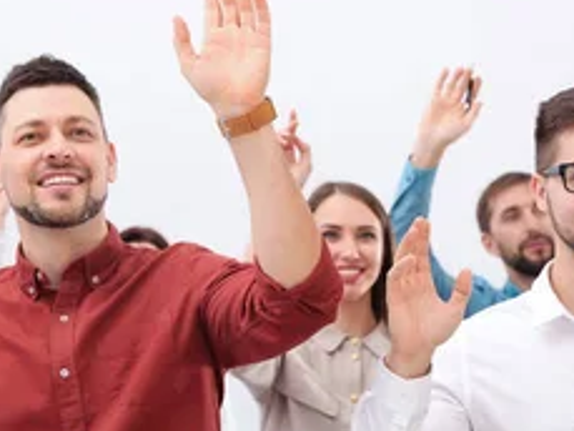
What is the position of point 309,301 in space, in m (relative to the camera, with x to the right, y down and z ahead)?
(0.03, 0.12, 2.28)

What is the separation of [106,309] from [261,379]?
3.11 feet

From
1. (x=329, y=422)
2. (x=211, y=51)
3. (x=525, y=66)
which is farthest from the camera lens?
(x=525, y=66)

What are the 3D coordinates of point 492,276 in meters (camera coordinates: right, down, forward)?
(0.68, 0.20, 5.30)

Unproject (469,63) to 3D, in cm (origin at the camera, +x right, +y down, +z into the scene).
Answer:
(62, -51, 539)

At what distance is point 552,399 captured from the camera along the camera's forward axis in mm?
2524

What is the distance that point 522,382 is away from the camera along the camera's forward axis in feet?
8.36

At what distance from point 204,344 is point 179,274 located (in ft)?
0.41

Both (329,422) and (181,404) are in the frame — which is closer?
(181,404)

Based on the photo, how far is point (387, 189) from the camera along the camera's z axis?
17.7 ft

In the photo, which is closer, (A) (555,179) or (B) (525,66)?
(A) (555,179)

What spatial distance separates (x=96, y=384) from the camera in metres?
2.52

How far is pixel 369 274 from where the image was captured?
3.61 meters

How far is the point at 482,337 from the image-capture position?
261 cm

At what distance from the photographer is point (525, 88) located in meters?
5.40

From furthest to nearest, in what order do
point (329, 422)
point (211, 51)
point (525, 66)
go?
point (525, 66) → point (329, 422) → point (211, 51)

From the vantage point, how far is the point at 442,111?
385 cm

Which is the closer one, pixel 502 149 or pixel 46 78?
pixel 46 78

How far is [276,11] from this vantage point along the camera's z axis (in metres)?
5.48

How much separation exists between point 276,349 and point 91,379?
32 centimetres

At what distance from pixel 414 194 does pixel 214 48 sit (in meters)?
1.61

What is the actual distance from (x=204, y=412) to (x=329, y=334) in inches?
41.3

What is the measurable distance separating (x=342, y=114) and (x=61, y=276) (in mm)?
2927
